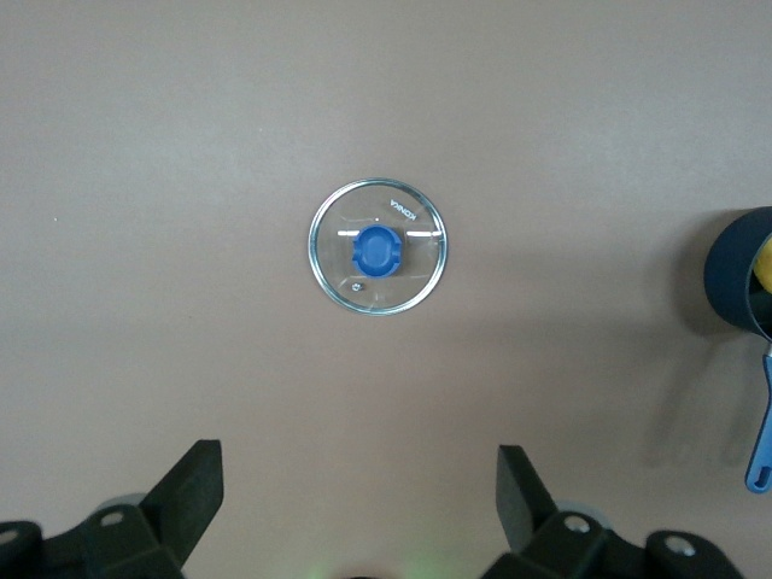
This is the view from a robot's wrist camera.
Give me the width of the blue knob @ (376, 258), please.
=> I'd put it at 5.4cm.
